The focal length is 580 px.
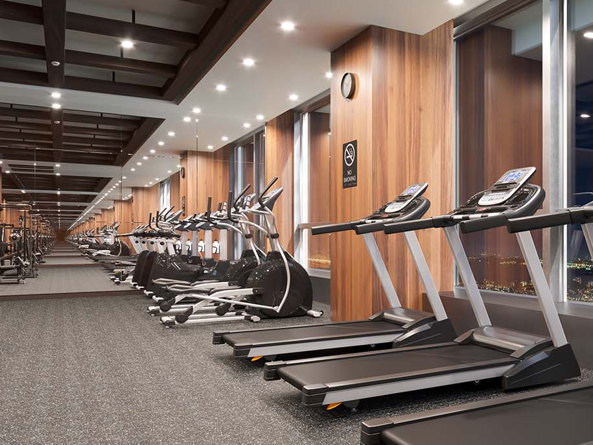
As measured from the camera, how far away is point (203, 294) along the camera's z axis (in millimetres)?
6906

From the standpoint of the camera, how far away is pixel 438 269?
562 centimetres

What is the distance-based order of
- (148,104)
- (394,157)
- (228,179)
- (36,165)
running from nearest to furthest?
(394,157) < (148,104) < (228,179) < (36,165)

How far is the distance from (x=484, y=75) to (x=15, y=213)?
12021mm

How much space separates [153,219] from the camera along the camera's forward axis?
12.5 m

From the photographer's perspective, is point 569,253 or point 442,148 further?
point 442,148

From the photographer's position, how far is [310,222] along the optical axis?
30.2 feet

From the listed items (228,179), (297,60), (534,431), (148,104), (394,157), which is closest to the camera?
(534,431)

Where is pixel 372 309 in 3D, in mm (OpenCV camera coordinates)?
(788, 888, 5713)

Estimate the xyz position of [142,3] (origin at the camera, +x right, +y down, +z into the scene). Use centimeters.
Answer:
(-150, -221, 647)

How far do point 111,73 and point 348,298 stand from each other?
4.79 m

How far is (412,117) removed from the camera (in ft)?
18.7

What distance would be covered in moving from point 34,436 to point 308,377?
129cm

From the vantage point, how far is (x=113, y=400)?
134 inches

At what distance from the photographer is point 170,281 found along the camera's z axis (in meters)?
8.47

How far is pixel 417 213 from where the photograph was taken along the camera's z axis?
4.11 metres

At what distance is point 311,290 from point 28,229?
1133 centimetres

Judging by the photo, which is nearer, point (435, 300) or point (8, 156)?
point (435, 300)

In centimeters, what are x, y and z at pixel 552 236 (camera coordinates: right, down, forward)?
(209, 11, 443)

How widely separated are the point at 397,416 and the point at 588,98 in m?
3.34

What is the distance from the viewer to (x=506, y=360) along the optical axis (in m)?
3.21

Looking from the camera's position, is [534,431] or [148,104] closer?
[534,431]

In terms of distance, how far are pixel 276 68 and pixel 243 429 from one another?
5.34 m
